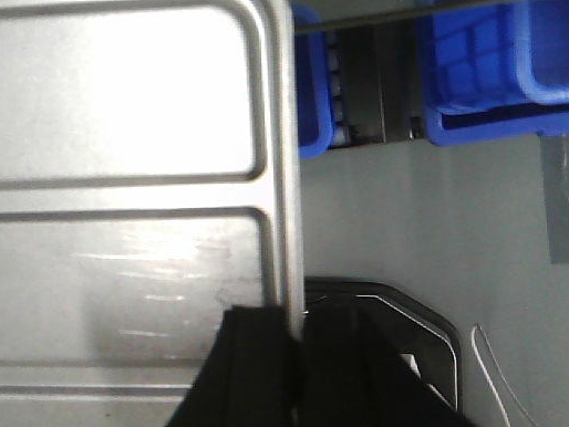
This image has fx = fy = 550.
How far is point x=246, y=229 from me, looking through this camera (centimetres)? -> 11.9 centimetres
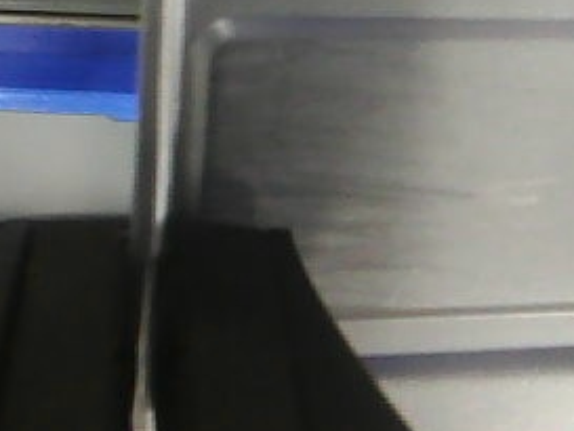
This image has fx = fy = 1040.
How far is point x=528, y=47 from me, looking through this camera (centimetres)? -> 14.2 centimetres
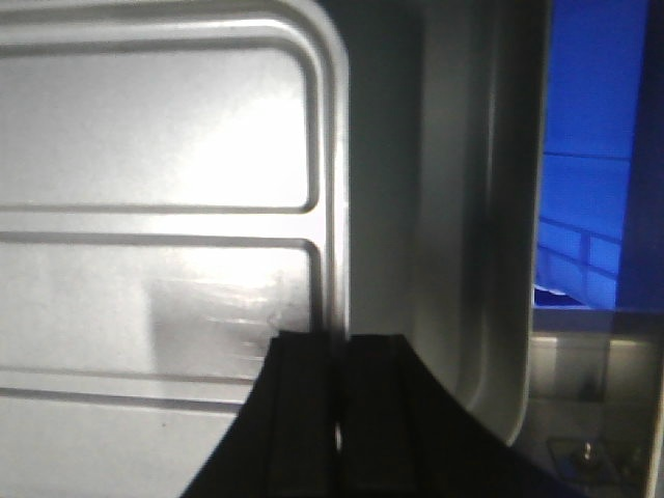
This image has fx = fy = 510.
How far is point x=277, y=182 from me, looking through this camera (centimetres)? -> 11.6 centimetres
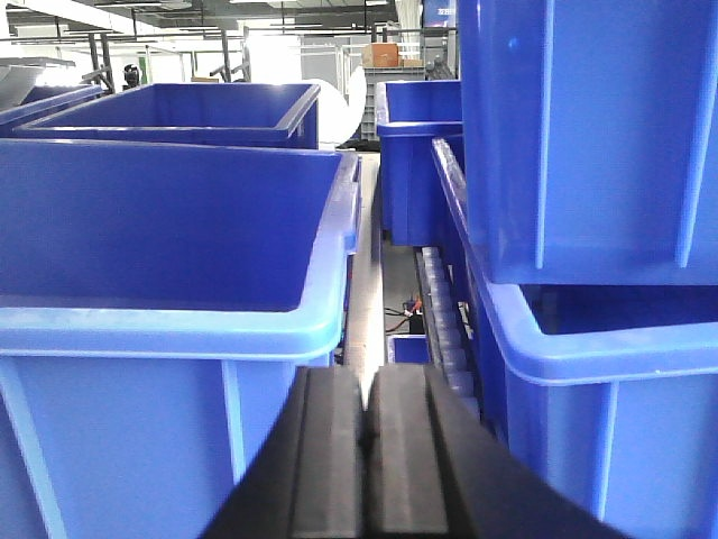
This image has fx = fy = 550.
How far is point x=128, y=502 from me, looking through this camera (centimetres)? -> 27.0 centimetres
